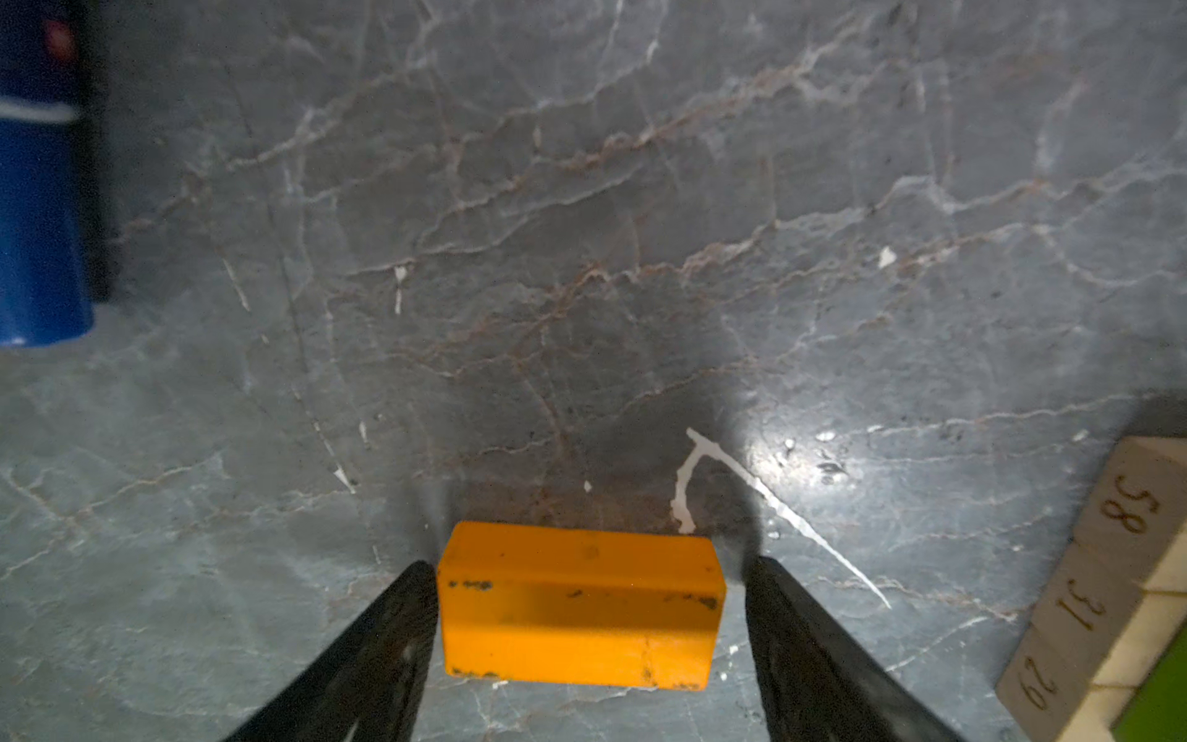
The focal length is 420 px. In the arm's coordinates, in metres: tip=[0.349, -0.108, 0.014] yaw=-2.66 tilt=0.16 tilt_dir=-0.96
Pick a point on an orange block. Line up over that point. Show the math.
Orange block: pixel (562, 606)
Going straight down, the gripper lands at: (590, 591)
Offset right in the picture ~ -0.006 m
Offset up in the picture ~ 0.006 m (measured parallel to the ground, though from here the point appears below the landing spot)
Picture right, in the arm's axes = (cos(yaw), sin(yaw)) = (cos(-2.66), sin(-2.66)) = (-0.886, -0.463)
Picture up, in the arm's axes = (-sin(yaw), cos(yaw)) = (0.463, -0.886)
Move = offset right * picture right + offset up * picture up = -0.006 * (-0.886, -0.463) + 0.006 * (0.463, -0.886) = (0.008, -0.003) m
New position = tip + move = (0.349, -0.108) + (0.008, -0.003) = (0.357, -0.111) m
Length of the move = sqrt(0.008**2 + (-0.003)**2) = 0.009 m
Lined up before moving (within 0.02 m)? 0.009 < 0.02, so yes
